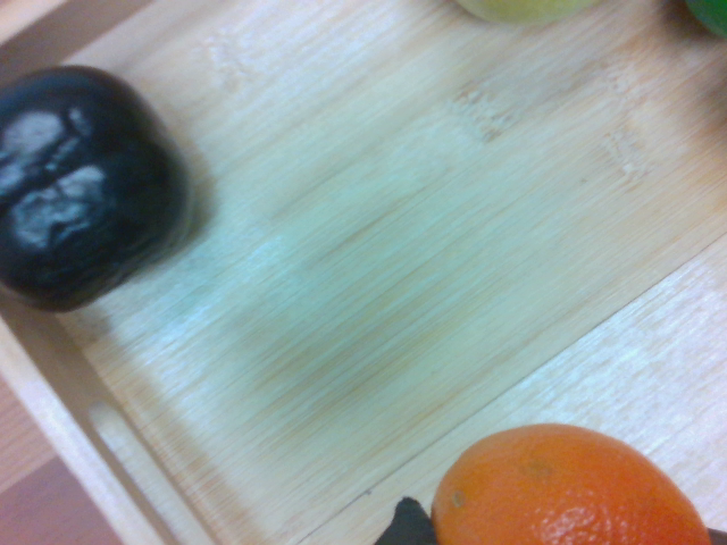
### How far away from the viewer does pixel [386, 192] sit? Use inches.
8.2

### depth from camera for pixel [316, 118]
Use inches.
8.1

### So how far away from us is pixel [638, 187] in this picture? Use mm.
214

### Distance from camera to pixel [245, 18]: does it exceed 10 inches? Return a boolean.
False

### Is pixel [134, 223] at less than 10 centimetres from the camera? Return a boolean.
False

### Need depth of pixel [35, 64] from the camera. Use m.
0.195

